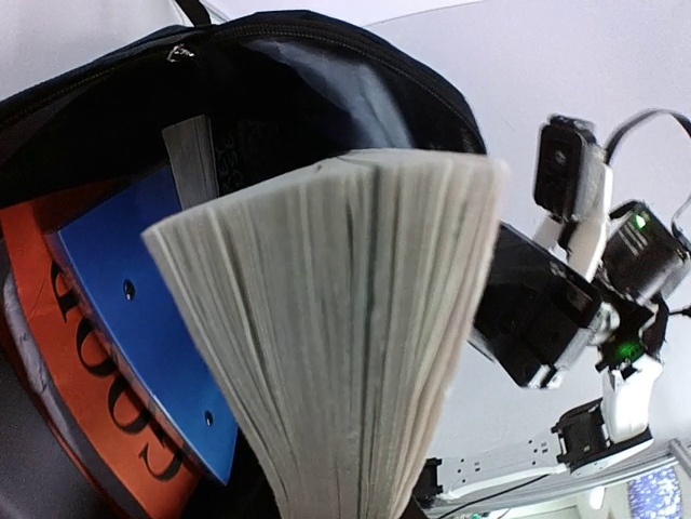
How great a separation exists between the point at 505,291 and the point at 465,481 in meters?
0.436

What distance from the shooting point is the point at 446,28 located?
571 millimetres

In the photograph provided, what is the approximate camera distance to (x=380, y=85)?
140mm

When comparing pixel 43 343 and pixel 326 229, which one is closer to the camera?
pixel 326 229

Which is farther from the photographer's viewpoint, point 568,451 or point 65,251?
point 568,451

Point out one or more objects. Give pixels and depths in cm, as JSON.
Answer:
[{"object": "blue book", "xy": [140, 313], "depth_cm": 16.6}]

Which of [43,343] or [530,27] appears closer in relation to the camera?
[43,343]

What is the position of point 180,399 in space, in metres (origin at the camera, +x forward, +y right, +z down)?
(0.178, -0.085, 0.080)

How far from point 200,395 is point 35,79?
22.5 centimetres

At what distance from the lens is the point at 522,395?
2.090 ft

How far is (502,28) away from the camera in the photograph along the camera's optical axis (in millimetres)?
542

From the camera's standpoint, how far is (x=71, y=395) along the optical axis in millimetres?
133

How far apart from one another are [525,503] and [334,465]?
36.14 inches

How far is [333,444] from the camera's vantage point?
0.181ft

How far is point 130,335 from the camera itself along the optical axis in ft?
0.511

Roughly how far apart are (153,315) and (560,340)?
0.716 ft

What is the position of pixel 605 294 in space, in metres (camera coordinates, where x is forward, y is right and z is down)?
(0.217, 0.196, 0.030)

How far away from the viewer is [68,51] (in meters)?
0.186
